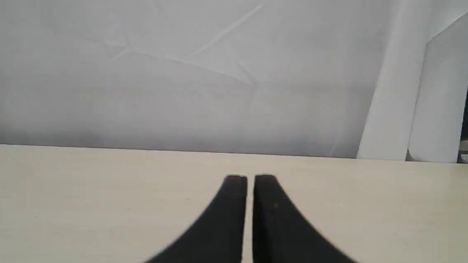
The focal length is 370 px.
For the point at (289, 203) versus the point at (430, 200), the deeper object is the point at (430, 200).
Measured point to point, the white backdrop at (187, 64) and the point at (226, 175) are 21.4 centimetres apart.
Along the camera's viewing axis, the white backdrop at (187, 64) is 66.6 centimetres out.
